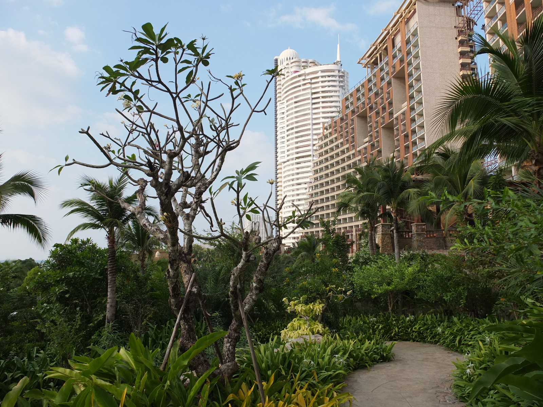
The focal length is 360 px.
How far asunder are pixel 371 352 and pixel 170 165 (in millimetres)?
5038

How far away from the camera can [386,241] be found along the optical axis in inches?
813

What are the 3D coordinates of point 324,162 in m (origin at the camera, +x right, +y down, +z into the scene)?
(9.71, -7.46, 66.19)

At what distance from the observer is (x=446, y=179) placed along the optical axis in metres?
15.4

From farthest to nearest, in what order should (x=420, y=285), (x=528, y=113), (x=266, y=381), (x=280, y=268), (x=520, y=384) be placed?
(x=280, y=268) → (x=420, y=285) → (x=528, y=113) → (x=266, y=381) → (x=520, y=384)

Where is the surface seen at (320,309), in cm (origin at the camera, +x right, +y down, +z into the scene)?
(104, 224, 759)

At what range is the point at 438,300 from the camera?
8922 millimetres

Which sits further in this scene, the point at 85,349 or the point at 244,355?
the point at 85,349

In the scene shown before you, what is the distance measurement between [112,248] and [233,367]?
19.7ft

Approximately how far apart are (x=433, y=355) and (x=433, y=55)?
38492 mm

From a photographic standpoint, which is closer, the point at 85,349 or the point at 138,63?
the point at 138,63

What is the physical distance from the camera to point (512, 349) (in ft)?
12.8

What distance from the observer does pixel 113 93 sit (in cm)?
357

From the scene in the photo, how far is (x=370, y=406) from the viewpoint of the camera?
4465 millimetres

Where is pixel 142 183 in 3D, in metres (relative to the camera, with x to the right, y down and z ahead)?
(-1.53, -0.24, 4.27)

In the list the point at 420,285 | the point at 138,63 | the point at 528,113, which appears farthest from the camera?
the point at 420,285

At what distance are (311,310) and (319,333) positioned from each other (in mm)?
490

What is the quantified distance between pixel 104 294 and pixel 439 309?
336 inches

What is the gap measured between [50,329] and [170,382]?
4.20 meters

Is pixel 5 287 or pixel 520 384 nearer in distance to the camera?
pixel 520 384

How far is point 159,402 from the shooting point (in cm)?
318

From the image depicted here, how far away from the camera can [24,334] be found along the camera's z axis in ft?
29.9

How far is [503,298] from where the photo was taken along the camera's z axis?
18.4 feet
